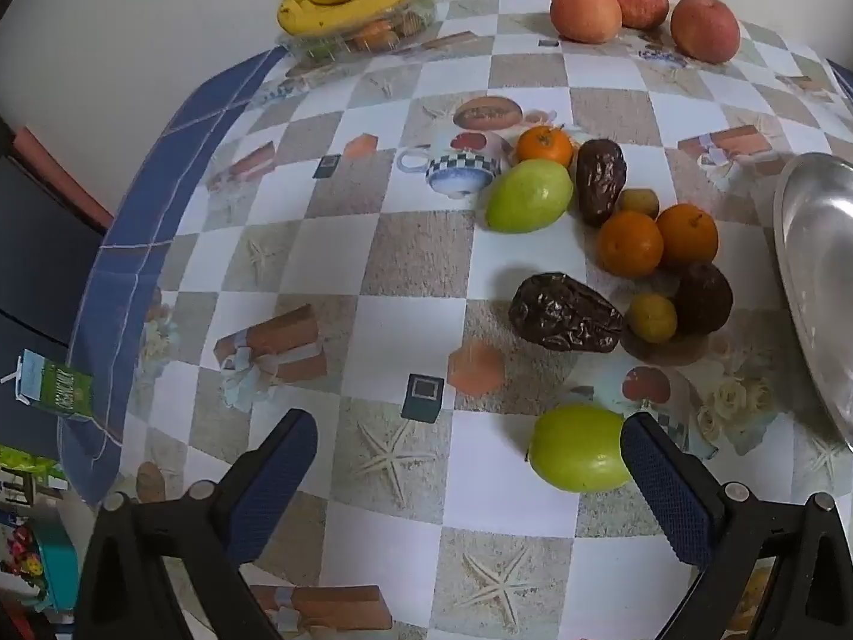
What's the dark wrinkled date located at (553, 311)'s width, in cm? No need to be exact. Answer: 3 centimetres
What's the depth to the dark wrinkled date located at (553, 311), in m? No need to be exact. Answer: 0.16 metres
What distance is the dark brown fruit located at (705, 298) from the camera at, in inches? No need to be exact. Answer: 6 inches
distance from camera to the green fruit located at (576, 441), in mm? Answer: 133 millimetres
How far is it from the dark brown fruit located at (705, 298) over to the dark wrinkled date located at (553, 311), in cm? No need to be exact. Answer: 8 centimetres
